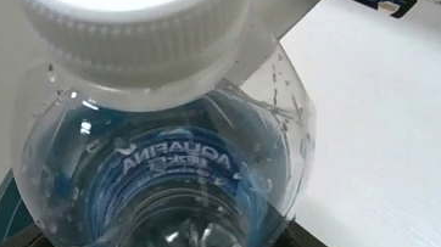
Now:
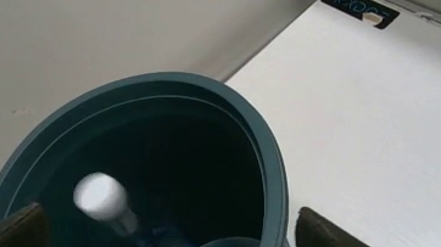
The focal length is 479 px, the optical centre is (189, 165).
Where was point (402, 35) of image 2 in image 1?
[421, 24]
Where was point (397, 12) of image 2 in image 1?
[415, 0]
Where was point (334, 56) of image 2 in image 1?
[349, 49]
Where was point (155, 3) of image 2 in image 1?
hidden
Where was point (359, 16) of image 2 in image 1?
[375, 5]
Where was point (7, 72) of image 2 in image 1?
[13, 79]
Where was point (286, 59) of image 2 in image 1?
[299, 53]
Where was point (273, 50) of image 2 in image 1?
[285, 45]
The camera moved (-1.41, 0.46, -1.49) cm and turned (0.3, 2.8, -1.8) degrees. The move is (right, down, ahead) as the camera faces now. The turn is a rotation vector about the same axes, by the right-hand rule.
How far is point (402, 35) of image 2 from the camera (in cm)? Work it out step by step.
Same point in image 1: (421, 24)
Lens distortion: small
Without the rotation = (421, 24) rotated by (-0.3, -2.8, 1.8) degrees = (397, 37)
Parallax in x = 397 - 402 = -5 px, too small to triangulate
Estimated depth ≈ 59.0 cm
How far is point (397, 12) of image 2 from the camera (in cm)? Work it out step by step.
Same point in image 1: (415, 0)
Lens distortion: small
Without the rotation = (415, 0) rotated by (-0.3, -2.8, 1.8) degrees = (392, 13)
Parallax in x = 392 - 397 = -5 px, too small to triangulate
Estimated depth ≈ 61.2 cm
